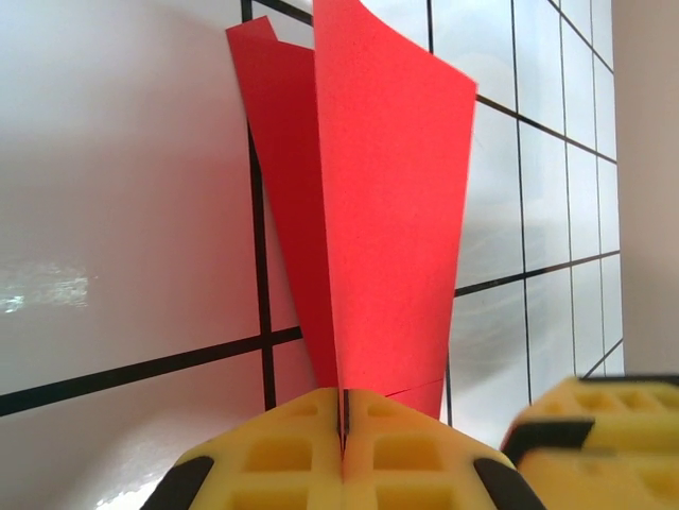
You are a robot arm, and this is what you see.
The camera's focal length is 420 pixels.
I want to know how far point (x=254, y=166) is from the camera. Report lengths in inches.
about 4.7 in
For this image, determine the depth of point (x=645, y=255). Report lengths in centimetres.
about 50.8 cm
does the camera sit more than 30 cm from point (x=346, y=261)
no
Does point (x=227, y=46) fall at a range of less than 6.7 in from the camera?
yes
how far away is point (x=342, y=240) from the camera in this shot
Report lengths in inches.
about 5.4 in
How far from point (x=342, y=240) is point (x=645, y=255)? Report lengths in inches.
about 20.8 in
